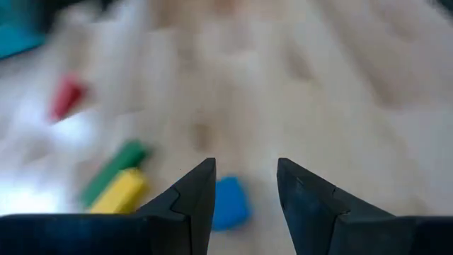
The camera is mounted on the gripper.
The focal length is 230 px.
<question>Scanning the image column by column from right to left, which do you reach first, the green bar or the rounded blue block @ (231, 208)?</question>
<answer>the rounded blue block</answer>
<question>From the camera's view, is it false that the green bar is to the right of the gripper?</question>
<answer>yes</answer>
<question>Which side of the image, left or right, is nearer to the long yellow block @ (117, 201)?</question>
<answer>left</answer>
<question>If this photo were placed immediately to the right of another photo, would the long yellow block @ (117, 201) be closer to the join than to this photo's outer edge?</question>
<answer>yes</answer>
